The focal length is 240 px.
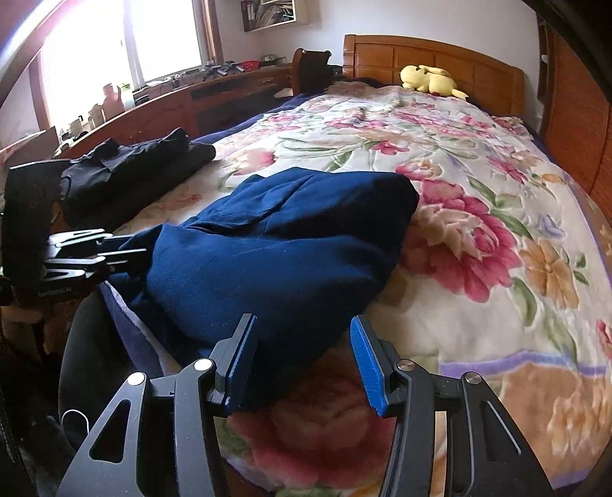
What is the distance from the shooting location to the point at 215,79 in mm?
1073

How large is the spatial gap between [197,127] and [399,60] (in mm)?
1416

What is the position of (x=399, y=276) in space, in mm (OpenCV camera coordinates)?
(96, 21, 234)

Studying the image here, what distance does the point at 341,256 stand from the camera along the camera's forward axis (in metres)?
0.20

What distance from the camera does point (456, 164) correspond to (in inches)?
16.80

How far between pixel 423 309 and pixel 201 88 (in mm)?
1485

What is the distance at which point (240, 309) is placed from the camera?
0.487 ft

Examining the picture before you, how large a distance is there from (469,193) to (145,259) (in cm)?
47.7

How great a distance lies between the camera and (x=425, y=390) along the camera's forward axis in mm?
60

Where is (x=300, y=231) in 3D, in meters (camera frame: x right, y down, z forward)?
(-0.006, -0.022, 0.218)

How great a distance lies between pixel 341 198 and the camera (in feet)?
0.73

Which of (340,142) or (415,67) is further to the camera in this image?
(415,67)

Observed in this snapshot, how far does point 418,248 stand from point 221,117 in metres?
1.45

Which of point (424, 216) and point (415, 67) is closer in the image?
point (424, 216)

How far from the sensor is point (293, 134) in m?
0.61

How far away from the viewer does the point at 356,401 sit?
154mm

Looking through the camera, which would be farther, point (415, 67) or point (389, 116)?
point (415, 67)
